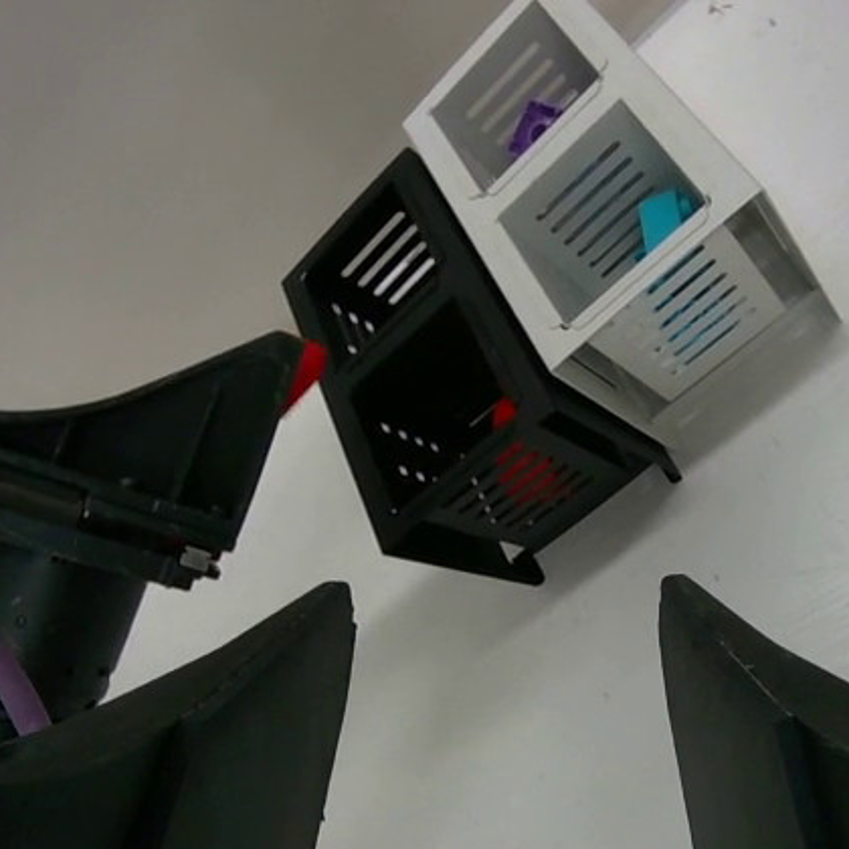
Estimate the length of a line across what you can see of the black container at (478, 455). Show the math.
Physical size ≈ 20.5 cm
Edges: (314, 251), (555, 537)
Size in the image = √((555 - 314)² + (537 - 251)²) = 374 px
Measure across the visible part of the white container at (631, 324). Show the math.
Physical size ≈ 20.2 cm
Edges: (456, 66), (731, 357)
Size in the image = √((731 - 456)² + (357 - 66)²) = 400 px
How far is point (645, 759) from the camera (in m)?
0.407
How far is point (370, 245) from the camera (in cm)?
44.3
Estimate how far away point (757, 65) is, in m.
0.458
